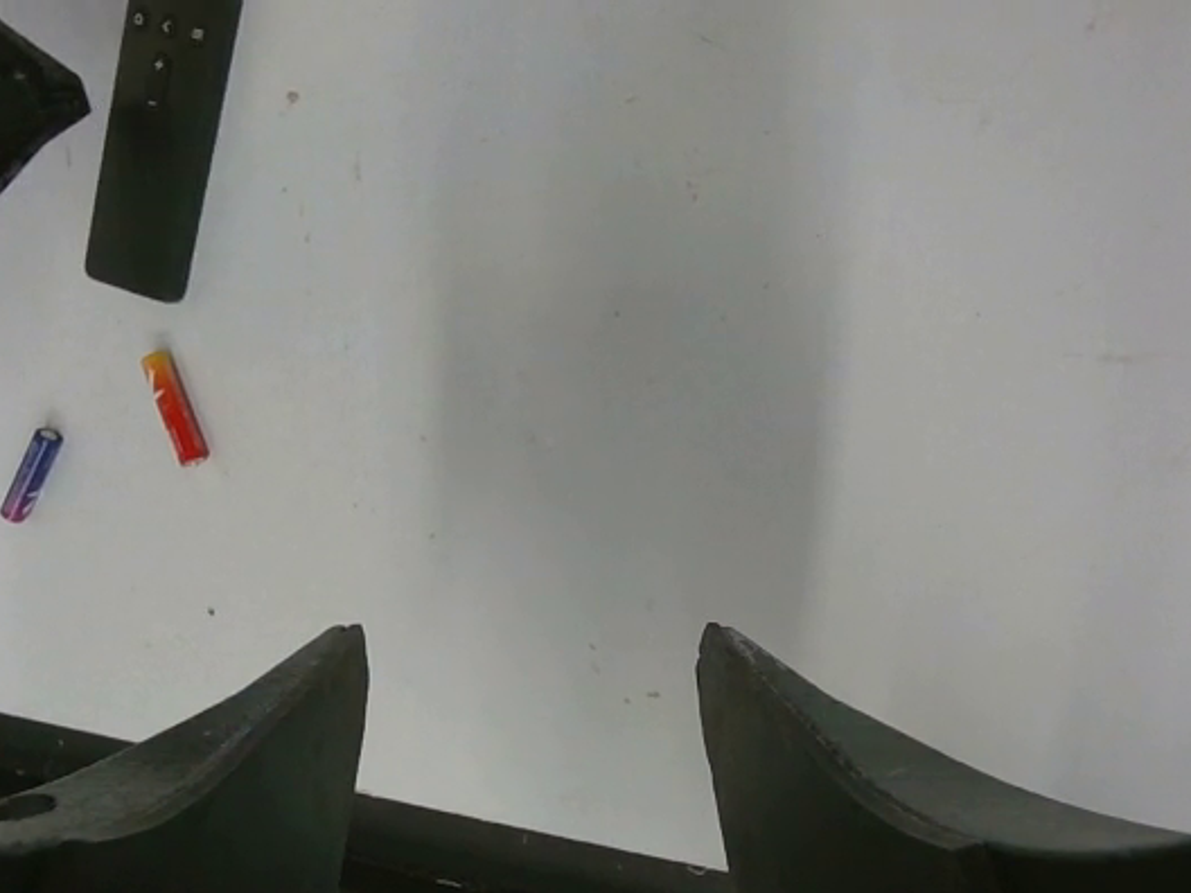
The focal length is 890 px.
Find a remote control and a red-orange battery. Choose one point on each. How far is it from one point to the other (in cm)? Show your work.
Remote control: at (174, 66), depth ≈ 30.2 cm
Red-orange battery: at (174, 407), depth ≈ 32.5 cm
Offset across the image ≈ 11.5 cm
Depth offset = 32.5 − 30.2 = 2.3 cm
Distance = √(offset across the image² + depth offset²) = √(11.5² + 2.3²) = 11.7 cm
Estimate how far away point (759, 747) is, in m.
0.108
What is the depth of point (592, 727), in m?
0.294
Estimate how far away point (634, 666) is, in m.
0.285
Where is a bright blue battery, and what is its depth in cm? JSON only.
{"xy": [43, 445], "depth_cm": 35.2}
